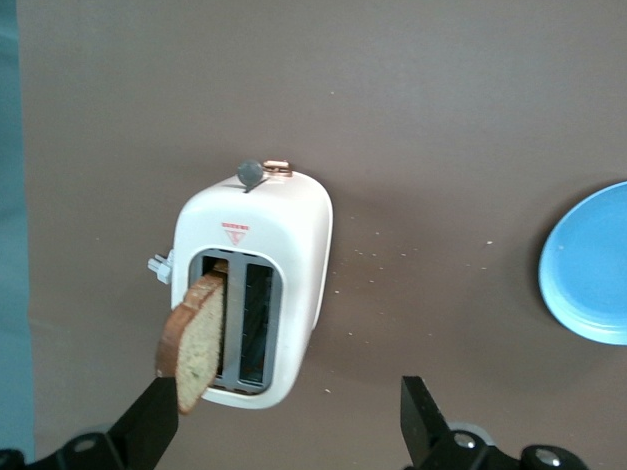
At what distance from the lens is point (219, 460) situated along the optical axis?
2.070ft

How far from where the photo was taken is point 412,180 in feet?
1.51

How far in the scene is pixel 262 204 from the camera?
332 mm

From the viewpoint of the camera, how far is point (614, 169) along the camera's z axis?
1.396ft

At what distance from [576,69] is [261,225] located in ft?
1.21

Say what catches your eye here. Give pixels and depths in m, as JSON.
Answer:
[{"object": "toaster", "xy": [292, 246], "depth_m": 0.332}]

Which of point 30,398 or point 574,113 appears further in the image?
point 30,398

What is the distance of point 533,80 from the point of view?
41.4 cm

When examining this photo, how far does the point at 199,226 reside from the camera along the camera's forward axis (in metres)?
0.34

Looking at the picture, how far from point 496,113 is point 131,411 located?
1.460 feet

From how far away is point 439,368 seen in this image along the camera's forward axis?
0.53 meters

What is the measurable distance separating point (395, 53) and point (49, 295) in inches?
23.37

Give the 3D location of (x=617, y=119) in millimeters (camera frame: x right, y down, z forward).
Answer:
(326, -124, 412)

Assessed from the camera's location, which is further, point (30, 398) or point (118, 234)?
point (30, 398)

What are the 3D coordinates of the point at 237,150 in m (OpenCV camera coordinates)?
(-0.094, -0.104, 0.480)

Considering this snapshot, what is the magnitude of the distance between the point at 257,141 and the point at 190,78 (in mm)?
108

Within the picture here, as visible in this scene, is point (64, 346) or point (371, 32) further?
point (64, 346)

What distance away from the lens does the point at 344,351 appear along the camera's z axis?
539 mm
